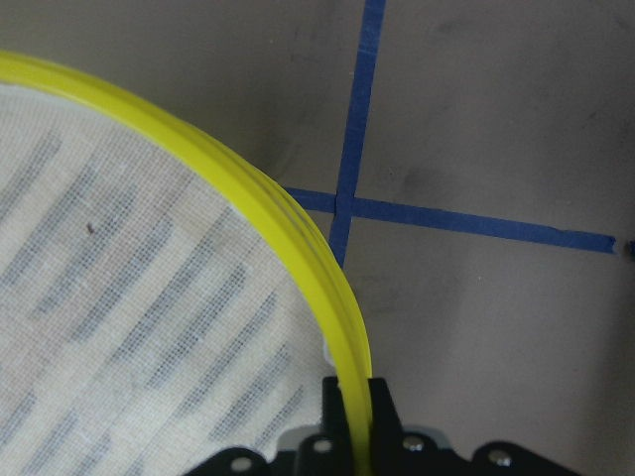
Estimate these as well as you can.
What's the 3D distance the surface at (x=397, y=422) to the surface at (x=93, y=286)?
About 0.100 metres, straight-line.
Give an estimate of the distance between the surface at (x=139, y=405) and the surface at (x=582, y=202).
0.238 metres
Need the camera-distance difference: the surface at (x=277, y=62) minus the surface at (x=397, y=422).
Around 0.101 metres, I think.
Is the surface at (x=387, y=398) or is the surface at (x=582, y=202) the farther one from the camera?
The surface at (x=582, y=202), I'd say.
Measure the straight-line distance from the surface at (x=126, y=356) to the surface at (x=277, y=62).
About 0.152 metres.
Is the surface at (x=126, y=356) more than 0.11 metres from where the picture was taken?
yes
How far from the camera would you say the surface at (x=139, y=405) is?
I'd say 0.151 metres.
